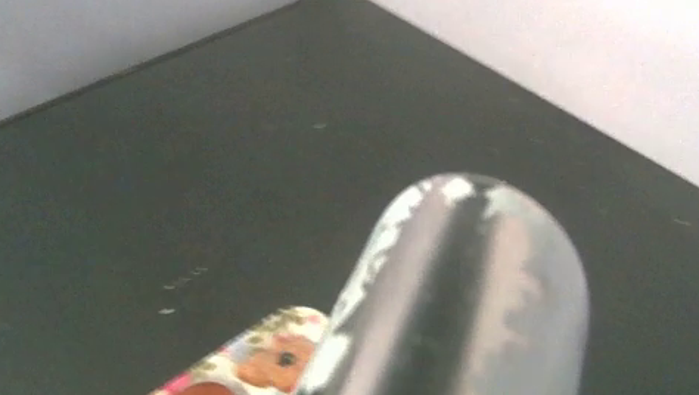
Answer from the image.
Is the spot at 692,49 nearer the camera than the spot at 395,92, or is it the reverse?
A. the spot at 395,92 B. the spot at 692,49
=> B
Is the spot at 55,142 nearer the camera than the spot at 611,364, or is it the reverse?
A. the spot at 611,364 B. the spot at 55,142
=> A
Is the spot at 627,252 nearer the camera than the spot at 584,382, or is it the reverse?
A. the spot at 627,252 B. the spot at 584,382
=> B
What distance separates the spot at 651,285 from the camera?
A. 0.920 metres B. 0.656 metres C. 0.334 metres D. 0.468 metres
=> D
